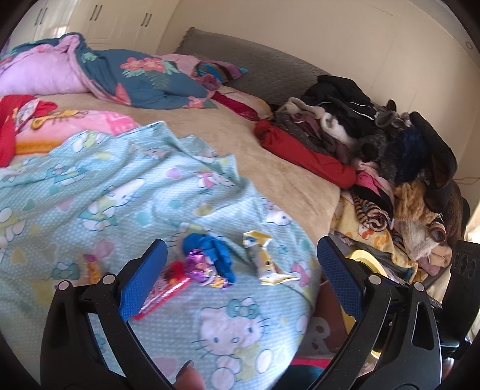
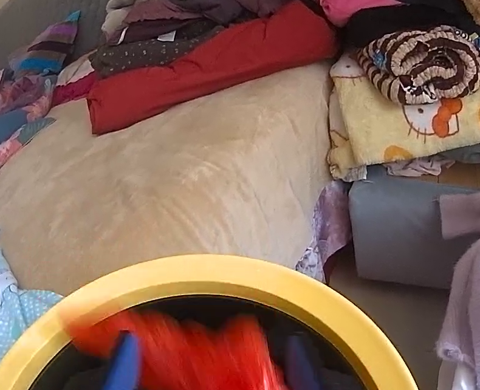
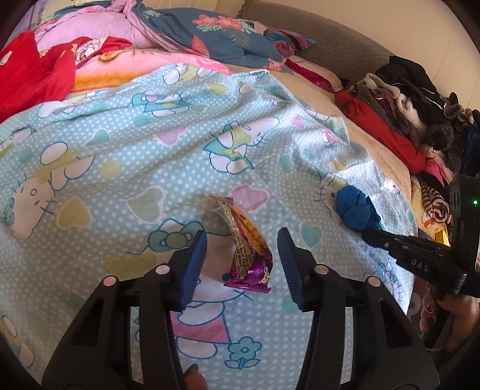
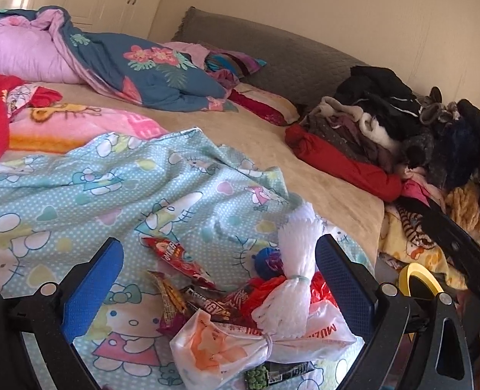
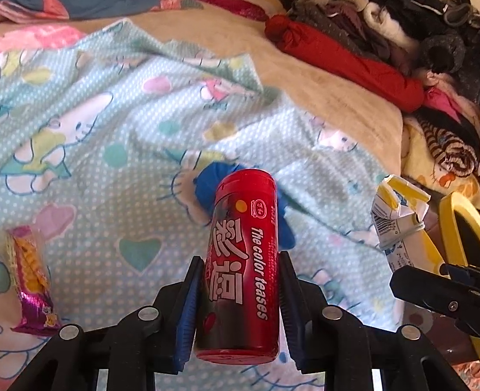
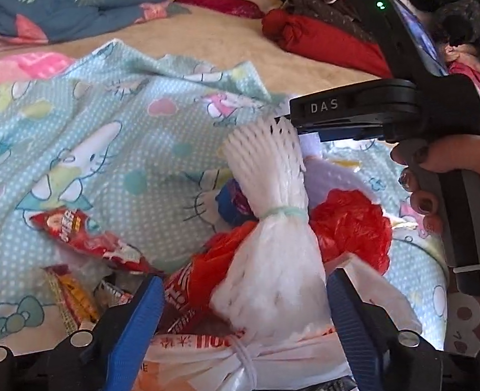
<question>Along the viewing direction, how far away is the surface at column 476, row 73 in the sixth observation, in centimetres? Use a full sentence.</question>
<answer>The surface at column 476, row 73 in the sixth observation lies at roughly 65.5 cm from the camera.</answer>
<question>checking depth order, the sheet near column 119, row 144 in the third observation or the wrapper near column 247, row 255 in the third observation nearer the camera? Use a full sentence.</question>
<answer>Looking at the sheet near column 119, row 144 in the third observation and the wrapper near column 247, row 255 in the third observation, the camera sits closer to the wrapper.</answer>
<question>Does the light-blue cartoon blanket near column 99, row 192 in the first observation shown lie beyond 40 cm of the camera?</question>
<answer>no</answer>
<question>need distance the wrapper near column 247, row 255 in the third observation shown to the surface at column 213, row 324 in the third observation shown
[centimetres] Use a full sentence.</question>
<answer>Taking depth into account, the wrapper near column 247, row 255 in the third observation shown and the surface at column 213, row 324 in the third observation shown are 5.2 cm apart.</answer>
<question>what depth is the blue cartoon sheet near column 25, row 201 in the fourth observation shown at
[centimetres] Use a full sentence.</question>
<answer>In camera coordinates, the blue cartoon sheet near column 25, row 201 in the fourth observation shown has a depth of 20.7 cm.</answer>
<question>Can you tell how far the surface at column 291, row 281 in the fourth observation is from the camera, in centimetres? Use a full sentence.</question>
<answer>From the lens, the surface at column 291, row 281 in the fourth observation is about 21.0 cm away.</answer>
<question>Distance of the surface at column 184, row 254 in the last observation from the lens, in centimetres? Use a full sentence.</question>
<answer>The range from the camera to the surface at column 184, row 254 in the last observation is 21.6 cm.</answer>
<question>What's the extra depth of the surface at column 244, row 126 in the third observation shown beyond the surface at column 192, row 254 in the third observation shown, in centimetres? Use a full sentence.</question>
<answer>Subtracting the depth of the surface at column 192, row 254 in the third observation shown from that of the surface at column 244, row 126 in the third observation shown gives 11.0 cm.</answer>
